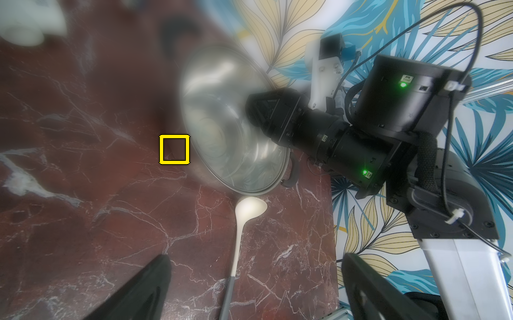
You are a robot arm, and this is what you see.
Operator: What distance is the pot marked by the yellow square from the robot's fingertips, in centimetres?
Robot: 24.1
